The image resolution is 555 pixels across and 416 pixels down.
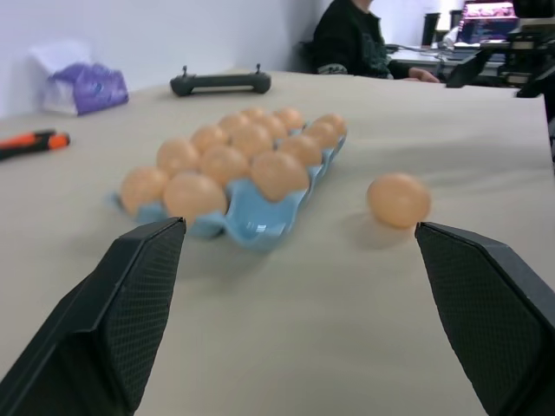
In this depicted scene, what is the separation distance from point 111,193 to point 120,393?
0.29 m

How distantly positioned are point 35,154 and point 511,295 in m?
0.49

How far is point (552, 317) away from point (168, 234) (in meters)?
0.08

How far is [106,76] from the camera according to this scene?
60.3cm

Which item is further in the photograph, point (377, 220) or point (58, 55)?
point (58, 55)

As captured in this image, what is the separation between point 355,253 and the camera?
0.754 feet

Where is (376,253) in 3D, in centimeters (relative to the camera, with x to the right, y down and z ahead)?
(6.7, 3.0, 23.0)

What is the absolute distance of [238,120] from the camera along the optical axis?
35.2 centimetres

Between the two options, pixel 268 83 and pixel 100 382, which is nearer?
pixel 100 382

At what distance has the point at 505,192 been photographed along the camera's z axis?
30.2 centimetres

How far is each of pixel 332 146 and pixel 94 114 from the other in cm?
45.3

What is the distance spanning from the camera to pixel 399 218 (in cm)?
23.7

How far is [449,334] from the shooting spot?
0.274 ft

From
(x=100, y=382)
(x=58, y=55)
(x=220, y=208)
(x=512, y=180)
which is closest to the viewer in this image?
(x=100, y=382)

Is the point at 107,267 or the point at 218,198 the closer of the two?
the point at 107,267

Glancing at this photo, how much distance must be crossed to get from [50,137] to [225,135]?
0.26 meters

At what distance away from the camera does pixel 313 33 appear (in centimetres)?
121.6

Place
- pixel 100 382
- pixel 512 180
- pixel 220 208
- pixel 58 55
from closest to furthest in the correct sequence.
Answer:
pixel 100 382 < pixel 220 208 < pixel 512 180 < pixel 58 55

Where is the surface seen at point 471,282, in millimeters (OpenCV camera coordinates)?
(43, 16, 75)

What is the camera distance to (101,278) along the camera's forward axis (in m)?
0.07

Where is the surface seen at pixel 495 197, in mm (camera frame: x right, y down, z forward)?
(189, -11, 294)

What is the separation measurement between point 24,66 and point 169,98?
24.6cm

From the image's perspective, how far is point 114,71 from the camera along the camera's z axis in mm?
619
